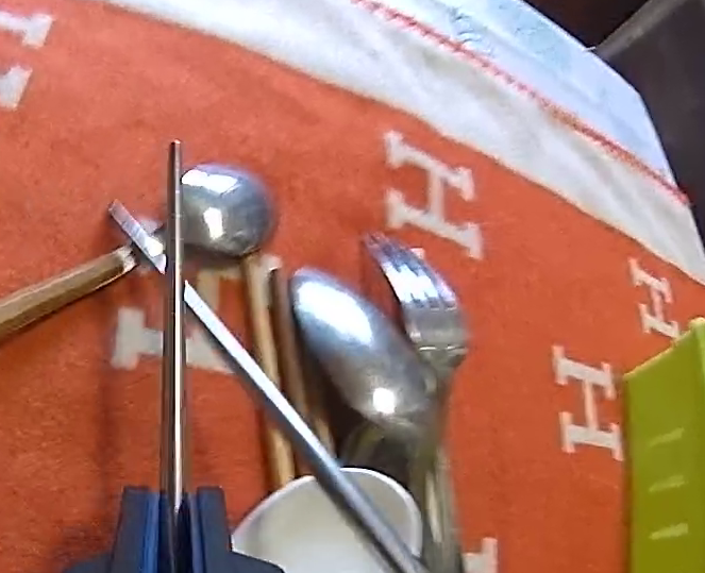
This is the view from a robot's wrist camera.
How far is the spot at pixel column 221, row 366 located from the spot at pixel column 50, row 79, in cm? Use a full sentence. Taking depth into account, the spot at pixel column 221, row 366 and the spot at pixel column 50, row 79 are 10.1 cm apart.
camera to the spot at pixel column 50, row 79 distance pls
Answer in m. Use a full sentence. From where the picture was taken, the spot at pixel column 50, row 79 is about 0.174 m away.
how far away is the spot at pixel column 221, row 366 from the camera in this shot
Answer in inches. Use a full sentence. The range from the camera to the spot at pixel column 221, row 366 is 6.6 in.
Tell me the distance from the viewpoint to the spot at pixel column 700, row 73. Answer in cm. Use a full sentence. The distance from the camera to the spot at pixel column 700, row 73 is 80.6 cm.
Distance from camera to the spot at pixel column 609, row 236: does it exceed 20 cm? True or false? true
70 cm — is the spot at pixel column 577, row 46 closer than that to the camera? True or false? true
